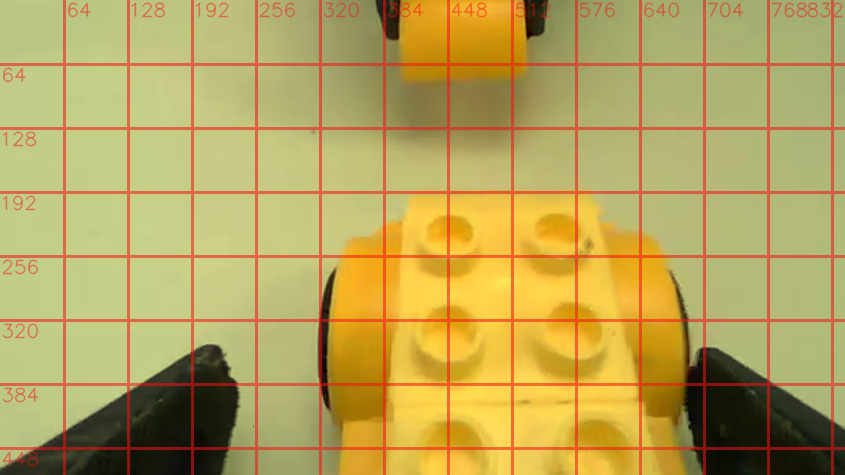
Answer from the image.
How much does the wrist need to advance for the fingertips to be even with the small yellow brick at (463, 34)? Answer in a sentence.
Along the gripper's pointing direction, the small yellow brick at (463, 34) lies ahead of the fingertips by 7.1 centimetres.
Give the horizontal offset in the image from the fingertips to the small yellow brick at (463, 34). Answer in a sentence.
I need to move sideways to line up with the small yellow brick at (463, 34), and the move is 0.2 centimetres to the right.
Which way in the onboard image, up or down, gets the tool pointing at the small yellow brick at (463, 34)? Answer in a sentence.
For pointing at the small yellow brick at (463, 34), the required shift in the wrist image is up.
